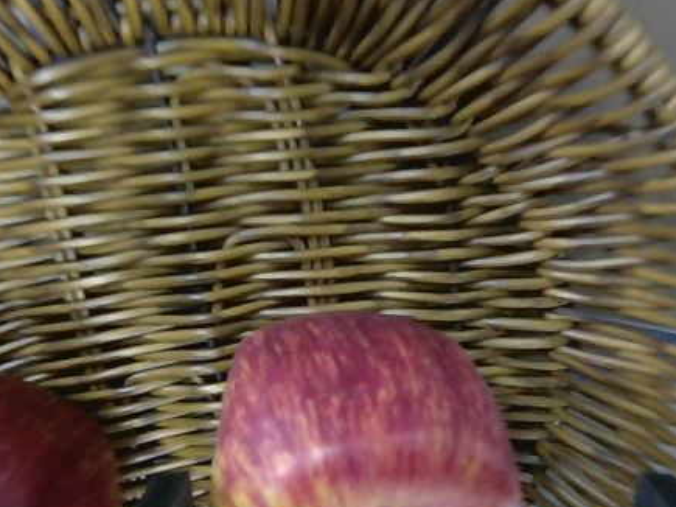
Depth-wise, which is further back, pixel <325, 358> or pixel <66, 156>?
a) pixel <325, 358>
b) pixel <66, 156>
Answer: b
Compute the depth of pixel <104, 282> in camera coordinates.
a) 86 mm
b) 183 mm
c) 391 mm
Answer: b
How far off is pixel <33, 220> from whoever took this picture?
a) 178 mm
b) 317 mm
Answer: a
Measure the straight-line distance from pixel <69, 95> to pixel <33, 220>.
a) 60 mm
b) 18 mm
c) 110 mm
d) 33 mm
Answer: d
